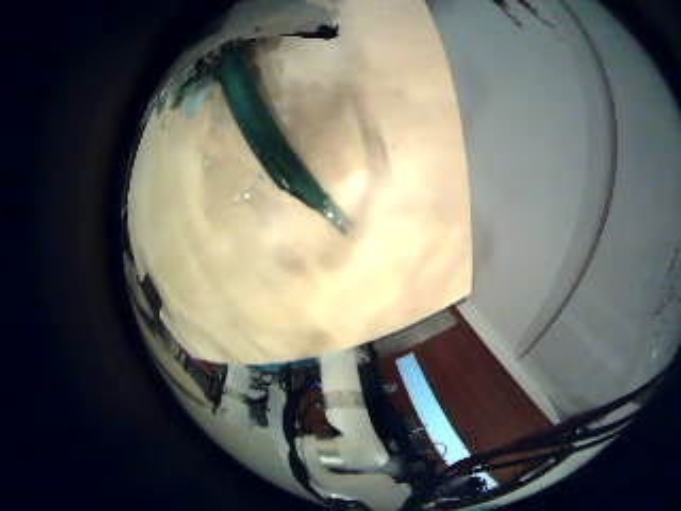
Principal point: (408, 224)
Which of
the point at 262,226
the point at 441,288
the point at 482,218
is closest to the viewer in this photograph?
the point at 262,226

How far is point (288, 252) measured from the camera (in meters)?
0.173

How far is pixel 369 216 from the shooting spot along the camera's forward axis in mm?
196

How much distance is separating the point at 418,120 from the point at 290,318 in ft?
1.171

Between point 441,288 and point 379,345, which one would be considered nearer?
point 441,288

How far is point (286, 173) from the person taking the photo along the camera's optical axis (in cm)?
12.2

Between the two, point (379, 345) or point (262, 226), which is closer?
point (262, 226)

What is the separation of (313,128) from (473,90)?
28.64 inches

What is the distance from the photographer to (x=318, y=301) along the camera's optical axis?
0.699ft

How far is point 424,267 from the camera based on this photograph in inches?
10.30

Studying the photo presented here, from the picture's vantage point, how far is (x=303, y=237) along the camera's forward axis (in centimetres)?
17.5

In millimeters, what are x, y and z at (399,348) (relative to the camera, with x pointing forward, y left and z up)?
(1324, 94, -1209)

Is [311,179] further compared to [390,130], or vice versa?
[390,130]

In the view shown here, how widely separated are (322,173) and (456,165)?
0.174 meters

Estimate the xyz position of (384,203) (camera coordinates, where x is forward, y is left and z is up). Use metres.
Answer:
(0.197, 0.031, 0.027)

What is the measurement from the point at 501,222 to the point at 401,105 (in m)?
0.780

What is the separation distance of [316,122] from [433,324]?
1.817 metres

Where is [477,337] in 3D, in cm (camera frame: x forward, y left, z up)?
(118.5, -62.6, -101.8)

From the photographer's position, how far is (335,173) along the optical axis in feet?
0.538

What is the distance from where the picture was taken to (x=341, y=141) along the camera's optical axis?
6.06 inches

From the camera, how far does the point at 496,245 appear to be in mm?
844

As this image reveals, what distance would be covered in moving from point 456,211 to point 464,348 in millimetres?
1495

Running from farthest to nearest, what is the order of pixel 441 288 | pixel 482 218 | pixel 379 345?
pixel 379 345
pixel 482 218
pixel 441 288
